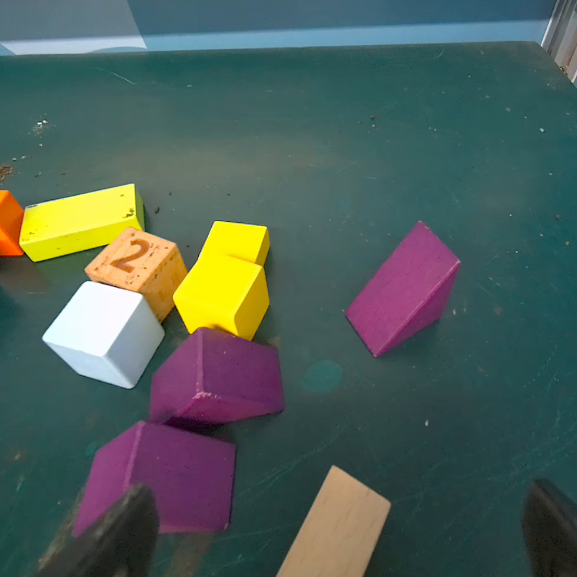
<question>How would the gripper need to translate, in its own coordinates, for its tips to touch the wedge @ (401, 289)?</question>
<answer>Move the gripper 32 millimeters to the right, 3 millimeters up and 105 millimeters forward.</answer>
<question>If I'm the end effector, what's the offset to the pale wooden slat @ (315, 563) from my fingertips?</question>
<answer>To get to the pale wooden slat @ (315, 563): 6 millimeters to the left, 47 millimeters down and 17 millimeters forward.</answer>
